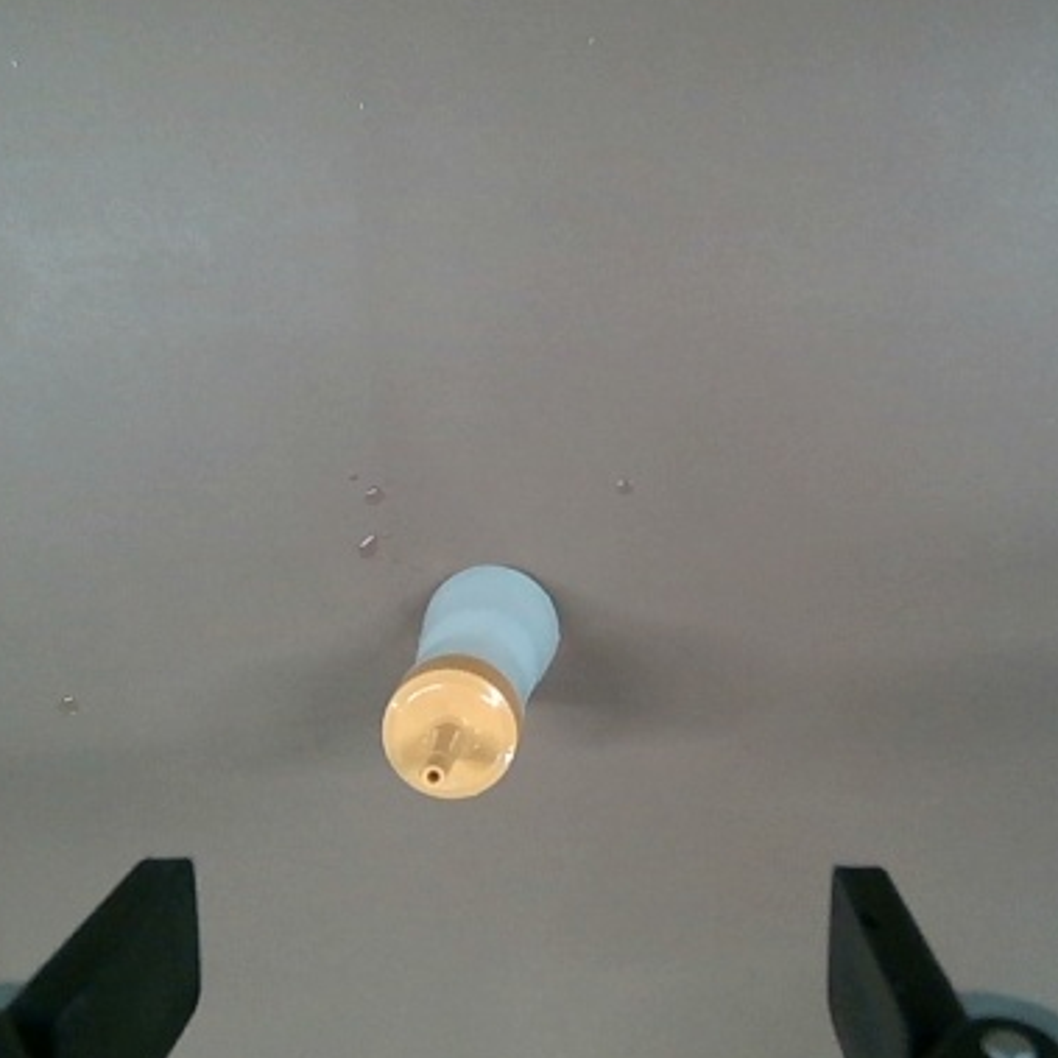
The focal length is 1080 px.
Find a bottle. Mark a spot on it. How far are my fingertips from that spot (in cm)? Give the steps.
Where the fingertips would meet: at (521, 889), depth ≈ 16.4 cm
Bottle: at (489, 637), depth ≈ 47.1 cm
Ahead = object depth - fingertip depth = 47.1 - 16.4 = 30.7 cm
Right of the fingertips ≈ -3.4 cm
Down from the fingertips ≈ 0.2 cm
Distance = sqrt(ahead^2 + right^2 + down^2) = sqrt(30.7^2 + (-3.4)^2 + 0.2^2) = 30.9 cm
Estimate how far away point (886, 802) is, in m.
0.586
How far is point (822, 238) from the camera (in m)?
0.546
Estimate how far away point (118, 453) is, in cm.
56.9
